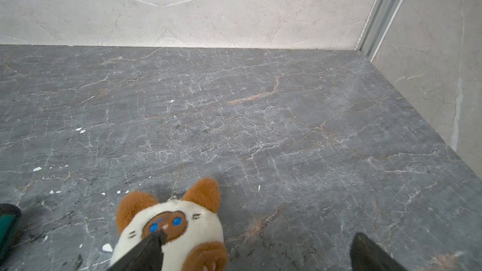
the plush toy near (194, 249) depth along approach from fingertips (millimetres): 17
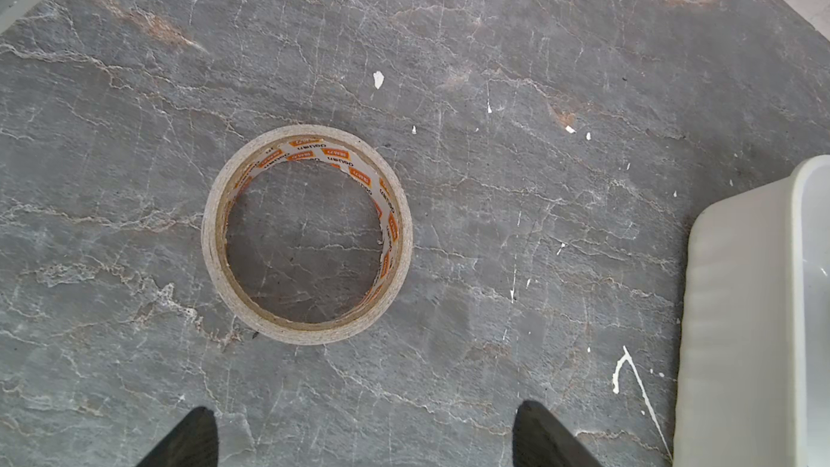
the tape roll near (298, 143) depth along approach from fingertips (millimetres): 120
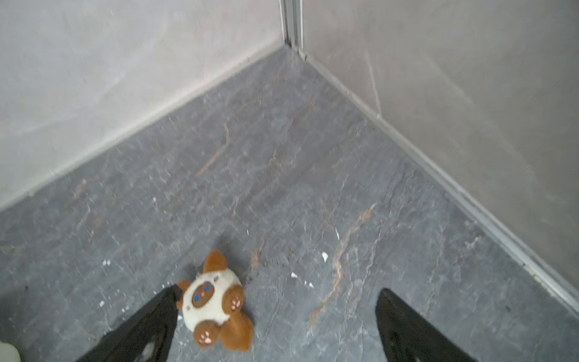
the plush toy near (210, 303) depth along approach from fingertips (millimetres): 89
